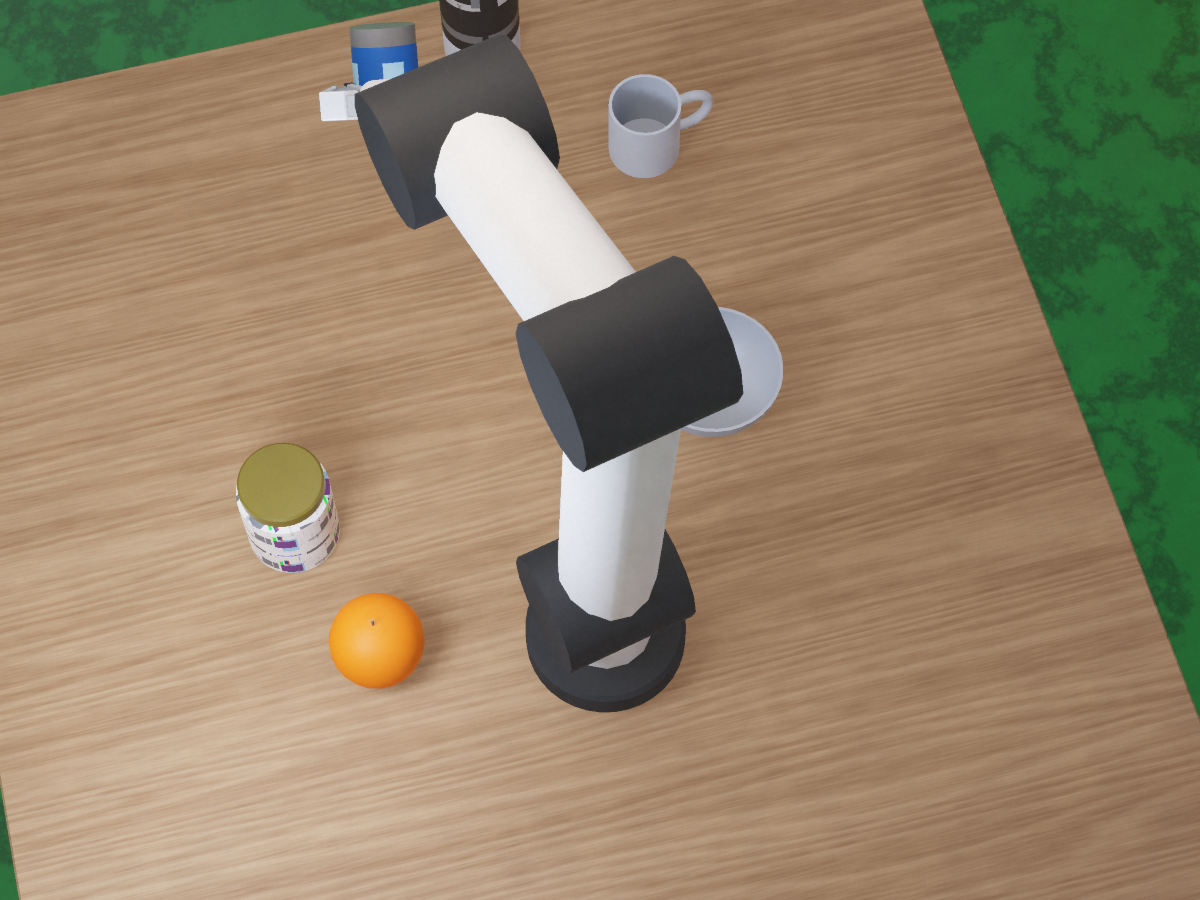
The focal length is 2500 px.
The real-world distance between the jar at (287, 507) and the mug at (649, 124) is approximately 0.57 m.
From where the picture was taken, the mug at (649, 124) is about 2.43 m away.
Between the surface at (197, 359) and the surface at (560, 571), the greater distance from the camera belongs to the surface at (197, 359).
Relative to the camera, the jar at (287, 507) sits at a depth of 2.14 m.
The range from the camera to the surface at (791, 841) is 2.13 m.
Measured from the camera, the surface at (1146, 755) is 2.16 m away.
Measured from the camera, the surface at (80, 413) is 2.30 m away.
